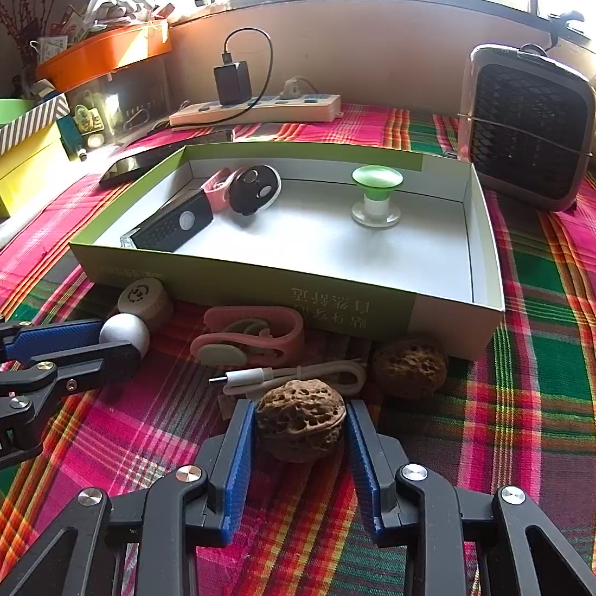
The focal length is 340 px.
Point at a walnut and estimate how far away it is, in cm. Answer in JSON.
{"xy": [409, 367], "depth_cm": 11.5}
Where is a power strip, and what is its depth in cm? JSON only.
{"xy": [309, 107], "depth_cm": 36.0}
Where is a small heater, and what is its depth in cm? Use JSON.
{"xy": [526, 117], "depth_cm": 17.0}
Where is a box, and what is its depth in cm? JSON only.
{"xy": [427, 274], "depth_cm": 17.3}
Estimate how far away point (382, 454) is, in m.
0.084
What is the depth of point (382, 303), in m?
0.127
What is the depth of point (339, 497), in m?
0.108
